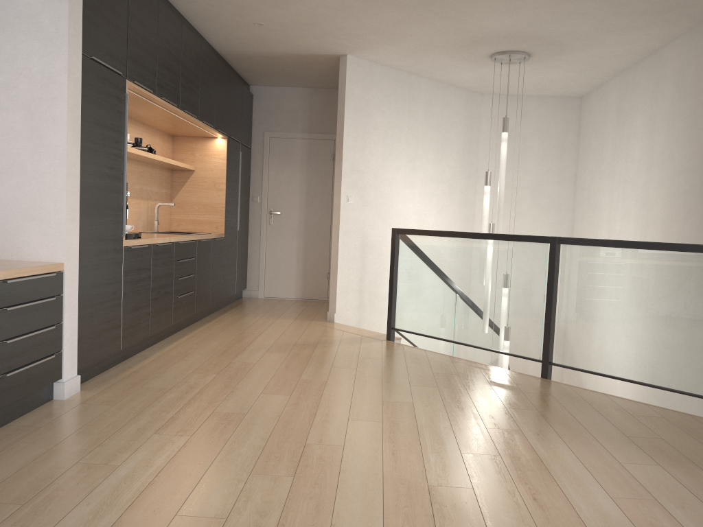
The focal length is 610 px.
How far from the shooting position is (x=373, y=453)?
275 cm

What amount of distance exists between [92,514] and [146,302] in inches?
100.0

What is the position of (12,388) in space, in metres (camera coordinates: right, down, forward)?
(-1.60, 0.59, 2.86)

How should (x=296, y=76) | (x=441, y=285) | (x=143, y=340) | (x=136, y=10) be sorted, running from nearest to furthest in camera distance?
(x=136, y=10), (x=143, y=340), (x=441, y=285), (x=296, y=76)

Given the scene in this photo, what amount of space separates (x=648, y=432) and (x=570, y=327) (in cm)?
105

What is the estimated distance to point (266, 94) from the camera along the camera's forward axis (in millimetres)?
7713

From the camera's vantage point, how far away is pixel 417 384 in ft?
13.0

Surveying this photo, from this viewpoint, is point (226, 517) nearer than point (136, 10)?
Yes

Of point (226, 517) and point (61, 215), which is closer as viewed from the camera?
point (226, 517)

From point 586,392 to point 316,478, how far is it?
226 centimetres

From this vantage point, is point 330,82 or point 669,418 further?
point 330,82

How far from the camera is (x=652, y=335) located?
3765 millimetres

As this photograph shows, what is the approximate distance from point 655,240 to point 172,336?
4.26 m

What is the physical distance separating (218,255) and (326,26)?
258 cm

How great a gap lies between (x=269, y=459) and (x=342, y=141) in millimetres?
4081

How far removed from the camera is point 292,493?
2312mm

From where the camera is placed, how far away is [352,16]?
4925mm

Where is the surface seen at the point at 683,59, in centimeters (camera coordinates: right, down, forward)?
(272, -167, 498)

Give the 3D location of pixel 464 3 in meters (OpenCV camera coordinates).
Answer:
(0.84, -1.94, 4.54)

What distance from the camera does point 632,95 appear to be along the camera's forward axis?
5976mm

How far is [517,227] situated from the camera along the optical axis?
25.2 feet

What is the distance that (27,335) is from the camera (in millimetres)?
2942

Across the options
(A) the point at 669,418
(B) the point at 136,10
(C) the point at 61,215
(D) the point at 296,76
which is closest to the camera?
(C) the point at 61,215
